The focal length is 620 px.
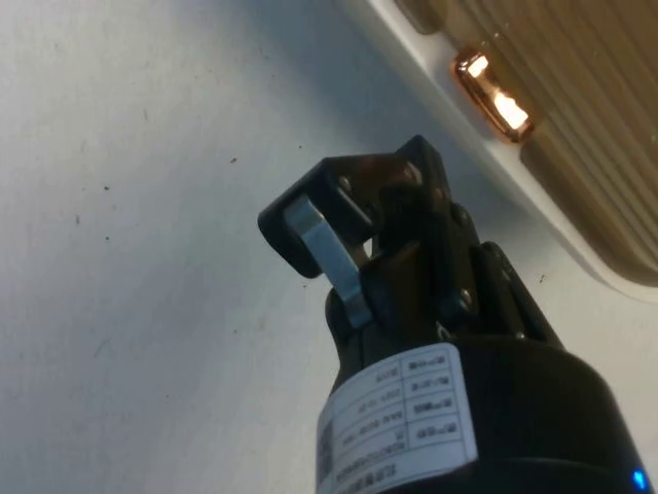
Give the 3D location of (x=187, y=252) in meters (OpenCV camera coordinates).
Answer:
(-0.087, -0.003, 0.380)

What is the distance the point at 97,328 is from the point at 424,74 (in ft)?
0.825

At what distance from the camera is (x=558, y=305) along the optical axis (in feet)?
1.491

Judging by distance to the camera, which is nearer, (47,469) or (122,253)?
(122,253)

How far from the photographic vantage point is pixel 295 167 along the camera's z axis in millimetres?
379

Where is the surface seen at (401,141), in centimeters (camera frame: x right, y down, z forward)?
(4.4, -7.3, 39.0)

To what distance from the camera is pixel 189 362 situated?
402mm

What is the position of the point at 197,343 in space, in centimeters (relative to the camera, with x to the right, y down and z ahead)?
(-8.5, 5.4, 39.9)

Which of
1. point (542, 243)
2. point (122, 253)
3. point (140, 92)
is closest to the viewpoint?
point (140, 92)

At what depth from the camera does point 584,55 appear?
9.22 inches

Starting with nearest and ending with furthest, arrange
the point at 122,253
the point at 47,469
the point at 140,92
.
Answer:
1. the point at 140,92
2. the point at 122,253
3. the point at 47,469

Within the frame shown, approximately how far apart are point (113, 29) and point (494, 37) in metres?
0.204

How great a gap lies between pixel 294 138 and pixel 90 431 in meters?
0.225

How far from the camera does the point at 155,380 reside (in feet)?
1.312

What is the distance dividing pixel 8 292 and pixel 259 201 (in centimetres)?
15.3

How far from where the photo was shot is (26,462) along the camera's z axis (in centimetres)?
39.7

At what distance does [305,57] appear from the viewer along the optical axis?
36.1 cm

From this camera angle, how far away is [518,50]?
0.243 metres

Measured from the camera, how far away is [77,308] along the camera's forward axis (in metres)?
0.375

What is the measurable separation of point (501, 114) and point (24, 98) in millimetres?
246

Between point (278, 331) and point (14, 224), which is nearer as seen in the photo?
point (14, 224)

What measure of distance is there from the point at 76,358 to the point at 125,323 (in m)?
0.036
